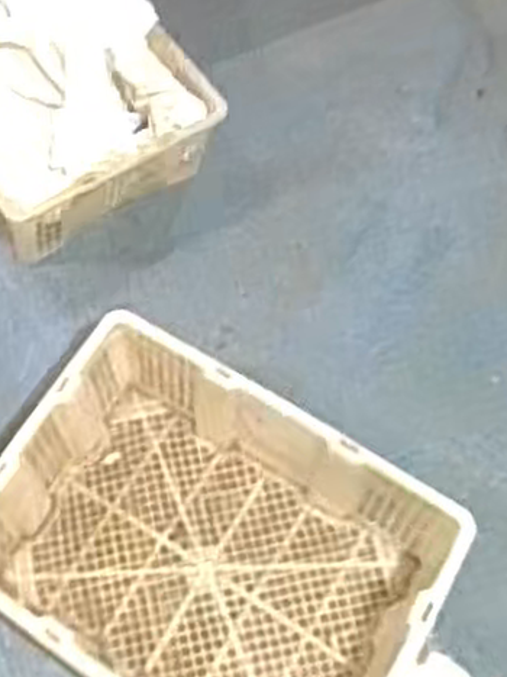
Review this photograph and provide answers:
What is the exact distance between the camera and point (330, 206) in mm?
1586

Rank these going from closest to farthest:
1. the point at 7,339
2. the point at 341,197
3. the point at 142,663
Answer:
the point at 142,663 < the point at 7,339 < the point at 341,197

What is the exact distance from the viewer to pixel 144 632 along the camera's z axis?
128.5 cm

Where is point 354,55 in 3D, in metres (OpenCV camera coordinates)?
(0.164, -0.456, 1.746)

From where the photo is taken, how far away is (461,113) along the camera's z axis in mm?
1686

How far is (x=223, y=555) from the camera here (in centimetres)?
130.3

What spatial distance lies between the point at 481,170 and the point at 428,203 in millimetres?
113

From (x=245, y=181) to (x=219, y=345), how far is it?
0.279 m

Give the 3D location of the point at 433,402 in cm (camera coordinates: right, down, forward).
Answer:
(23.3, 8.0, 146.8)

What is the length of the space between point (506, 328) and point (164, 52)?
1.966 feet

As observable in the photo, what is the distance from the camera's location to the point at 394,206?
158.9 cm

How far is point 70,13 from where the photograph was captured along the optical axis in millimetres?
1440

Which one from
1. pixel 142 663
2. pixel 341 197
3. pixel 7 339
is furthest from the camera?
pixel 341 197

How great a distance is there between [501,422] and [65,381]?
0.586 m

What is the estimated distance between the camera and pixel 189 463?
1349 mm

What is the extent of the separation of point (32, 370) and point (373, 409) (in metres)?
0.447

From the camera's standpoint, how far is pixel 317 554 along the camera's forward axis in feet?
4.301

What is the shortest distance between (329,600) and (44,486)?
1.169 feet

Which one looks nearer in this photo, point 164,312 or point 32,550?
point 32,550

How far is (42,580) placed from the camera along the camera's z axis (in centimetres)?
129.4

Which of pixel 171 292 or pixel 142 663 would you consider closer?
pixel 142 663

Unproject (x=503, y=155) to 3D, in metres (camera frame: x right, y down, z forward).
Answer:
(0.377, -0.277, 1.669)

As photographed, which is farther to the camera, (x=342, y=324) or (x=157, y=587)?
(x=342, y=324)
